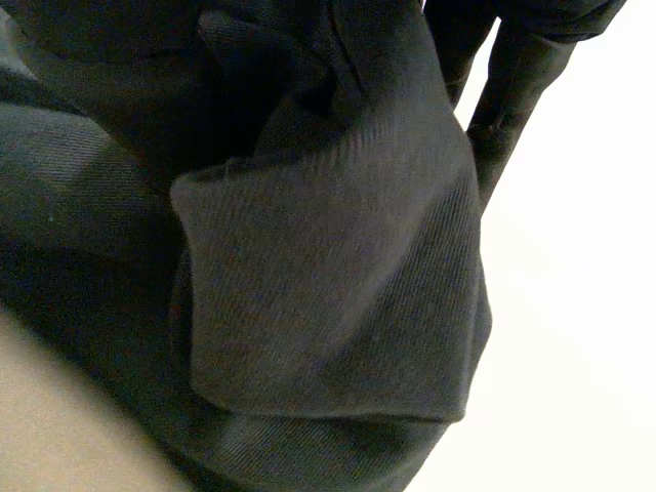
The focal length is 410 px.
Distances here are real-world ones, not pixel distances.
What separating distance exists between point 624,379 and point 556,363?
0.072m

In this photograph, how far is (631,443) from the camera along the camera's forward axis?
40.9 centimetres

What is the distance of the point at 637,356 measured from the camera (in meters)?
0.435

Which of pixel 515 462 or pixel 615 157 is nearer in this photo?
pixel 515 462

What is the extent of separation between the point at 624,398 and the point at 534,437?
0.107 meters

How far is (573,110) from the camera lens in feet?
1.742

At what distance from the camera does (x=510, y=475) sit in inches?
15.90

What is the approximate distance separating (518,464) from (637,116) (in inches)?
18.05

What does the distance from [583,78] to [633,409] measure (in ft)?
1.372

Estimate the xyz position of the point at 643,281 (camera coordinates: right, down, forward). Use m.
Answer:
(0.366, 0.045, 0.459)

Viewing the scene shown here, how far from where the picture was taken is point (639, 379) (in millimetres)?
427

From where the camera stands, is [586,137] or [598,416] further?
[586,137]

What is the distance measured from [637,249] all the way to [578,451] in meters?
0.241

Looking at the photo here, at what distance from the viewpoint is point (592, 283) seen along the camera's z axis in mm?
461

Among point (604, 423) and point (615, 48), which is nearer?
point (604, 423)

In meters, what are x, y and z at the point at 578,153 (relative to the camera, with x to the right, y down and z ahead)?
(0.325, -0.114, 0.512)

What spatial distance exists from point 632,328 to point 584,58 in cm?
36.6

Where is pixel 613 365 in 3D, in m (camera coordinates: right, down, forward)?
(0.313, 0.133, 0.433)

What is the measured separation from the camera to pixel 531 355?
0.439m

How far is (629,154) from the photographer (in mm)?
507

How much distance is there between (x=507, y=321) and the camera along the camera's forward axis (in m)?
0.451
